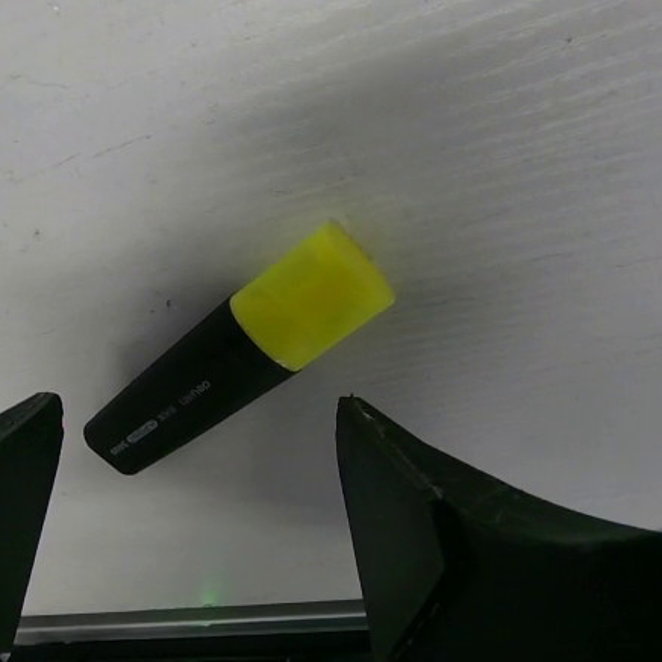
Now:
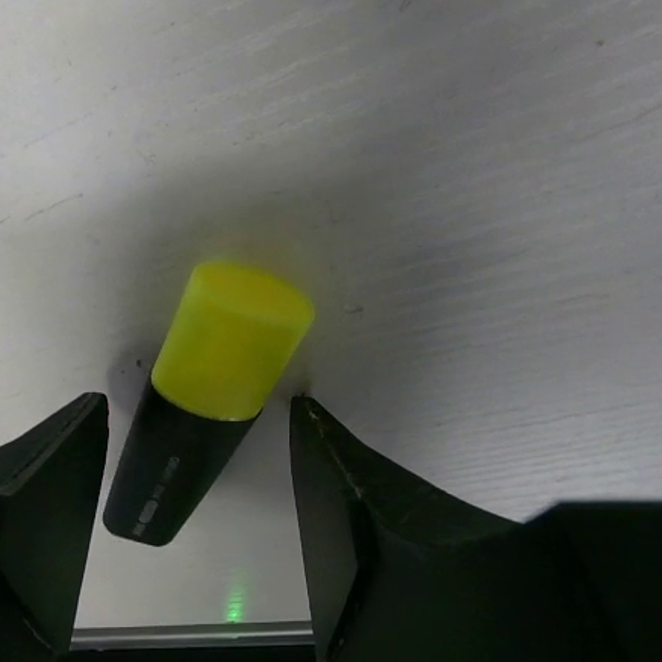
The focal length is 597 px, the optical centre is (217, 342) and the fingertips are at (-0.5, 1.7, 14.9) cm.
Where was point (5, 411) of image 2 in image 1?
[30, 350]
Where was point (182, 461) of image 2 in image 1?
[211, 389]
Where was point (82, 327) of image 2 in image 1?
[122, 265]
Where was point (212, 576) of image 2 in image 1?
[185, 559]
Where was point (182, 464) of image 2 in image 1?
[208, 392]
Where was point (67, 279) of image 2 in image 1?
[119, 215]
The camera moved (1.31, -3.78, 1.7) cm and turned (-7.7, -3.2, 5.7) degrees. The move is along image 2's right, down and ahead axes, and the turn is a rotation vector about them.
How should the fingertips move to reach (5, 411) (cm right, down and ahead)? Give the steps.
In image 1: (30, 350)
Lens distortion: small
With the camera's turn undone = (30, 350) rotated by (7.7, 3.2, -5.7) degrees = (63, 287)
Parallax in y = 287 - 411 = -124 px
Pixels from centre = 287 - 342 = -55 px
Depth = (focal length · move down - pixels from centre · move ahead) / parallax = (597 · (-3.78) - (-55) · 1.7) / (-124) = (-2256.66 - (-93.5)) / (-124) = -2163.16 / (-124) = 17.4 cm
Right of the camera = (x - centre x) · depth / focal length = (5 - 217) · 17.4 / 597 = -6.2 cm
Down from the camera = (y - centre y) · depth / focal length = (411 - 342) · 17.4 / 597 = 2.0 cm
From the fingertips = (right, down, depth) - fingertips = (-6.2, 2.0, 17.4) - (-0.5, 1.7, 14.9) = (-5.7, 0.3, 2.5) cm
Between the fingers? no
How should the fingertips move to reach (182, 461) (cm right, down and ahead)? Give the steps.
In image 1: (211, 389)
Lens distortion: small
With the camera's turn undone = (211, 389) rotated by (7.7, 3.2, -5.7) degrees = (245, 307)
Parallax in y = 307 - 461 = -154 px
Pixels from centre = 307 - 342 = -35 px
Depth = (focal length · move down - pixels from centre · move ahead) / parallax = (597 · (-3.78) - (-35) · 1.7) / (-154) = (-2256.66 - (-59.5)) / (-154) = -2197.16 / (-154) = 14.3 cm
Right of the camera = (x - centre x) · depth / focal length = (182 - 217) · 14.3 / 597 = -0.8 cm
Down from the camera = (y - centre y) · depth / focal length = (461 - 342) · 14.3 / 597 = 2.9 cm
From the fingertips = (right, down, depth) - fingertips = (-0.8, 2.9, 14.3) - (-0.5, 1.7, 14.9) = (-0.3, 1.2, -0.6) cm
Between the fingers? yes
